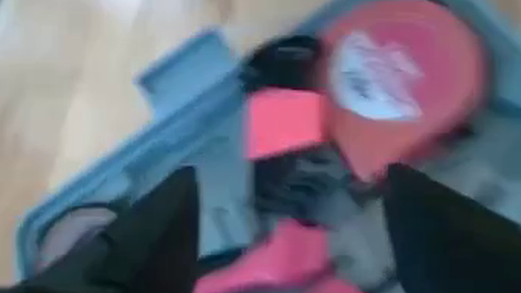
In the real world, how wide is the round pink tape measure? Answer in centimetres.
about 5.5 cm
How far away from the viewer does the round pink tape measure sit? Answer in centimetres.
about 16.2 cm
